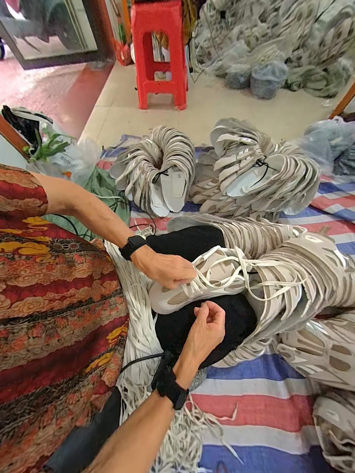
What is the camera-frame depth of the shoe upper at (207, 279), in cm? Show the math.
Opposite edges: (150, 288), (246, 260)
Real size parallel to the image plane ≈ 24.2 cm
Size in the image = √((246 - 150)² + (288 - 260)²) = 100 px
Focal length ≈ 160 px
Distance = focal length × real size / size in the image = 160 × 24.2 / 100 = 38.7 cm
